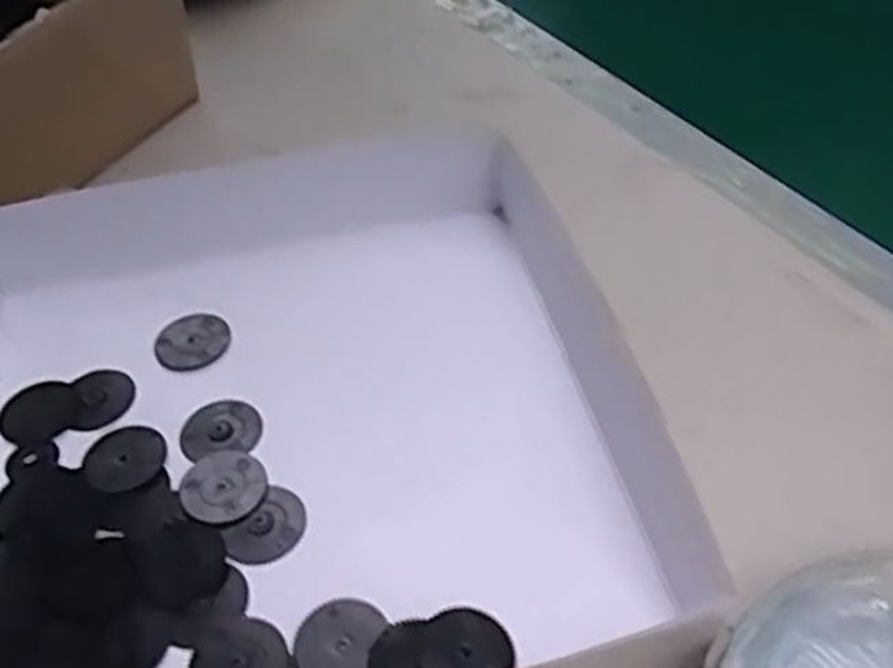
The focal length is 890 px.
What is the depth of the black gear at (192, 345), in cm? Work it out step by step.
Edges: (154, 341), (230, 341)
Real span ≈ 2.8 cm
Apparent span = 230 - 154 = 76 px
Distance = focal length × real span / apparent span = 890 × 2.8 / 76 = 32.8 cm
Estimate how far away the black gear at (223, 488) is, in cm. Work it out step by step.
Edges: (179, 487), (267, 487)
Real span ≈ 2.8 cm
Apparent span = 267 - 179 = 88 px
Distance = focal length × real span / apparent span = 890 × 2.8 / 88 = 28.3 cm
